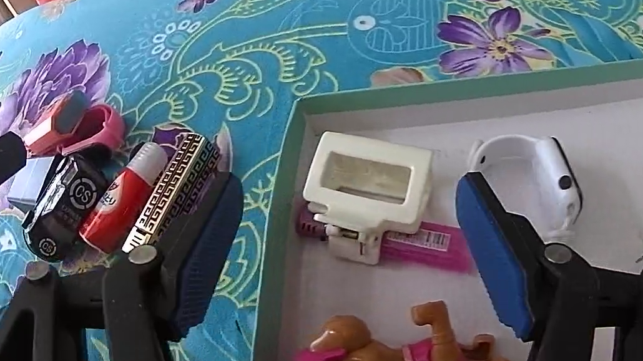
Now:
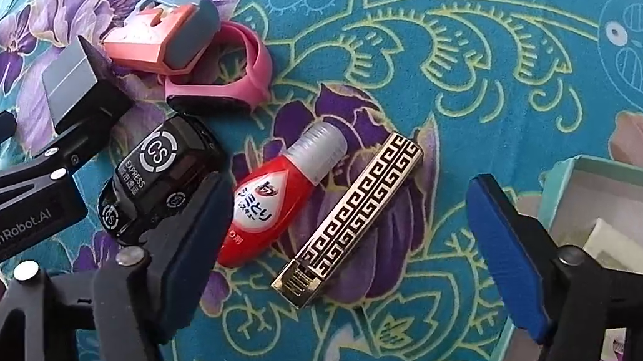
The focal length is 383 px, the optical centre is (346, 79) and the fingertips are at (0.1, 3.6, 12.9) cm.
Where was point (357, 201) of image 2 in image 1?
[167, 178]
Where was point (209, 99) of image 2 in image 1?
[89, 151]
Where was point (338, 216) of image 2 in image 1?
[157, 191]
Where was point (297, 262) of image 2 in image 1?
[135, 228]
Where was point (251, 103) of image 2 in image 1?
[110, 146]
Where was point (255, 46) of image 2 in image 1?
[109, 112]
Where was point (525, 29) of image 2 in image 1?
[285, 48]
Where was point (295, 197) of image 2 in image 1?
[133, 189]
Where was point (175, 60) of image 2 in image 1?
[62, 128]
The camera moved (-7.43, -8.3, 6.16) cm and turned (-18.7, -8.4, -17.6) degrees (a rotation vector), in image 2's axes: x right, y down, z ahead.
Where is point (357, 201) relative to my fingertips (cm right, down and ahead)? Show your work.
Same point in image 1: (167, 178)
Lens distortion: noticeable, but triangulation still works here
Corrected for the turn = (167, 178) rotated by (18.7, 8.4, 17.6) degrees = (231, 4)
Parallax in y = 4 - 201 = -197 px
Pixels from centre = 4 - 79 = -75 px
Depth = (focal length · move down - pixels from centre · move ahead) / parallax = (383 · (-8.3) - (-75) · 6.16) / (-197) = (-3178.9 - (-462)) / (-197) = -2716.9 / (-197) = 13.8 cm
Right of the camera ≈ 0.4 cm
Down from the camera ≈ 4.6 cm
From the fingertips = (right, down, depth) - fingertips = (0.4, 4.6, 13.8) - (0.1, 3.6, 12.9) = (0.3, 1.0, 0.9) cm
Between the fingers? maybe
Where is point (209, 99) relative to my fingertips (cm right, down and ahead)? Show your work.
Same point in image 1: (89, 151)
Lens distortion: noticeable, but triangulation still works here
Corrected for the turn = (89, 151) rotated by (18.7, 8.4, 17.6) degrees = (168, -43)
Parallax in y = -43 - 99 = -142 px
Pixels from centre = -43 - 79 = -122 px
Depth = (focal length · move down - pixels from centre · move ahead) / parallax = (383 · (-8.3) - (-122) · 6.16) / (-142) = (-3178.9 - (-751.52)) / (-142) = -2427.38 / (-142) = 17.1 cm
Right of the camera ≈ -6.4 cm
Down from the camera ≈ 0.9 cm
From the fingertips = (right, down, depth) - fingertips = (-6.4, 0.9, 17.1) - (0.1, 3.6, 12.9) = (-6.5, -2.7, 4.2) cm
Between the fingers? no
